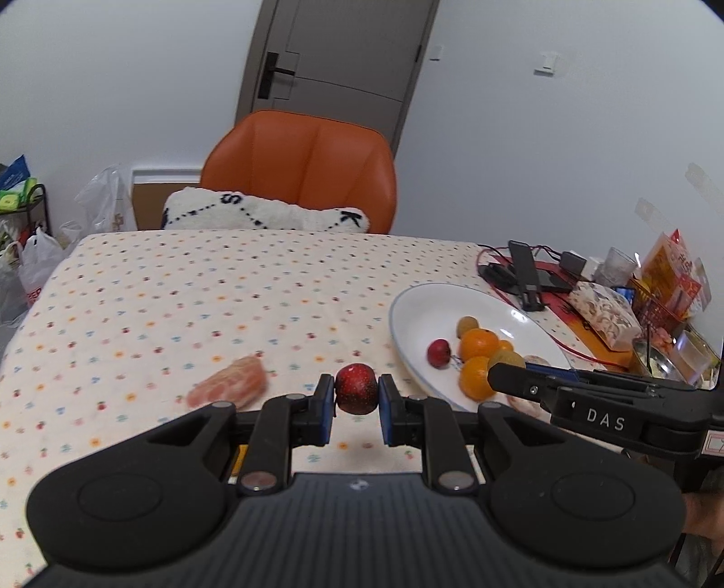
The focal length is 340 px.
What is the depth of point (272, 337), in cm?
30.3
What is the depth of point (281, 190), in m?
0.803
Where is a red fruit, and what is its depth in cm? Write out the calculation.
Position in the image: (355, 382)
Endpoints: (354, 364), (358, 414)
Apparent span = √((358 − 354)² + (414 − 364)²) = 50 px
True span ≈ 2.4 cm
Depth = focal length × true span / apparent span = 340 × 2.4 / 50 = 16.3 cm
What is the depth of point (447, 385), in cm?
29.7
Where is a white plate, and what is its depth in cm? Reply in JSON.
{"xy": [426, 313], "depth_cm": 36.2}
